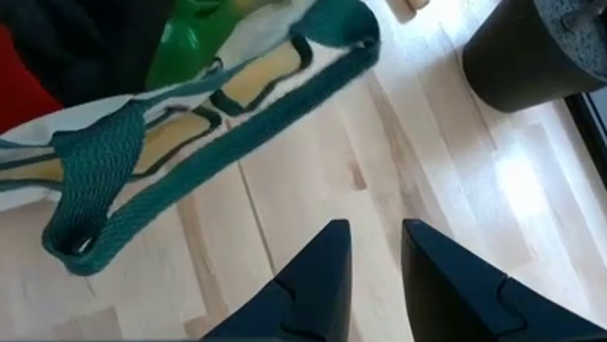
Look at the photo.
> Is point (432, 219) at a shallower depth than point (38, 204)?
No.
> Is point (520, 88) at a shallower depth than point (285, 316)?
No.
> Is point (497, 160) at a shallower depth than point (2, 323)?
No.
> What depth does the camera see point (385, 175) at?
About 34.7 cm.
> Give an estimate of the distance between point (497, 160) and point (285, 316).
About 37.6 cm.
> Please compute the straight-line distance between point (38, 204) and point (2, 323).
About 5.9 cm.
